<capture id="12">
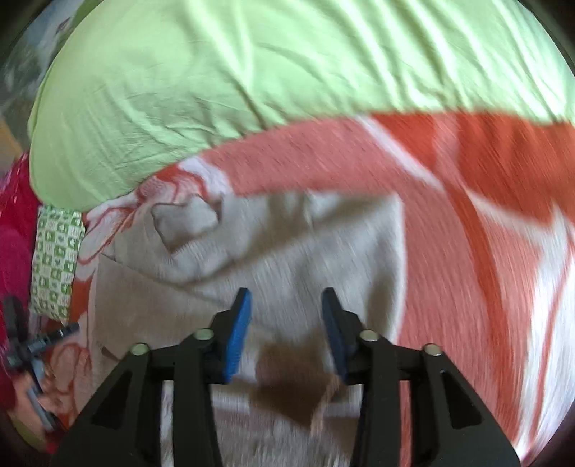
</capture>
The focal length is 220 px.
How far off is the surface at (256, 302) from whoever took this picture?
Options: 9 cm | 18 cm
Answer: 18 cm
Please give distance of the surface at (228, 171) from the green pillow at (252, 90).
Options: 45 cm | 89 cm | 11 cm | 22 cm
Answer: 11 cm
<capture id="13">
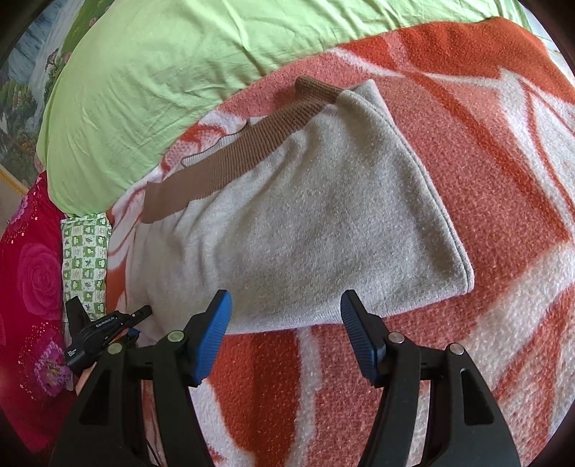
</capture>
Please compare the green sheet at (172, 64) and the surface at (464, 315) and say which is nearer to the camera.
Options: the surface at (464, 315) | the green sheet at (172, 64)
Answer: the surface at (464, 315)
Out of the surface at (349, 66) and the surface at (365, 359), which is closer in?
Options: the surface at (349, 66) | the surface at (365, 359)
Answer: the surface at (365, 359)
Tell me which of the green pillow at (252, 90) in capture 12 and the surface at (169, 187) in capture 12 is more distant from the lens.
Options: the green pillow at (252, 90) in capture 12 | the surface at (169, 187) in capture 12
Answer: the surface at (169, 187) in capture 12
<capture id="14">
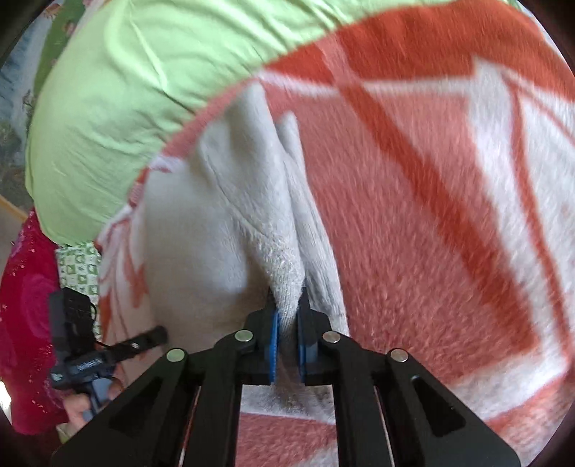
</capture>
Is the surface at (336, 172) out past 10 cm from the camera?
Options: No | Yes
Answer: Yes
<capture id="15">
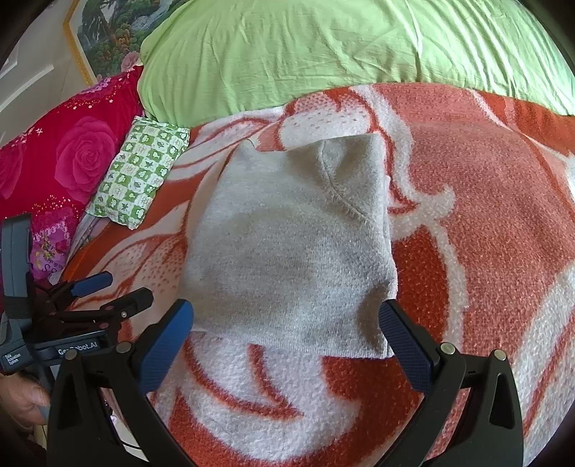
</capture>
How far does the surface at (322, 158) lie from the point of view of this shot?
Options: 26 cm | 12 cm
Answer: 26 cm
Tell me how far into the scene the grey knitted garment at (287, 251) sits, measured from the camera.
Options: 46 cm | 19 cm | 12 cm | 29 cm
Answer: 19 cm
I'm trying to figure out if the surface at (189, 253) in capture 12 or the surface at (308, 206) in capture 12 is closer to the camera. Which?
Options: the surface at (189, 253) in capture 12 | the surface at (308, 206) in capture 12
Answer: the surface at (308, 206) in capture 12
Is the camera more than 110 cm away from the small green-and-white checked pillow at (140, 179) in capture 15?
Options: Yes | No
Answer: No
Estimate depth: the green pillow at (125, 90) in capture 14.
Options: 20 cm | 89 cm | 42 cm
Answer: 20 cm
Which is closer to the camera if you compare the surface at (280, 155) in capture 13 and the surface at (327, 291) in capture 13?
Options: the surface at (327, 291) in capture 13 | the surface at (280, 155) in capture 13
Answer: the surface at (327, 291) in capture 13
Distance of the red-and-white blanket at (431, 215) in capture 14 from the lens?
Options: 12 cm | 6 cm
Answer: 12 cm
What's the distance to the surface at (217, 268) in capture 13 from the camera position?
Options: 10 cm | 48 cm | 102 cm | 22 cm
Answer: 22 cm
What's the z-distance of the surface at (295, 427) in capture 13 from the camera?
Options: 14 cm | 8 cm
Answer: 14 cm
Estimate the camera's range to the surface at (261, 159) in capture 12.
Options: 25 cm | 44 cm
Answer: 25 cm
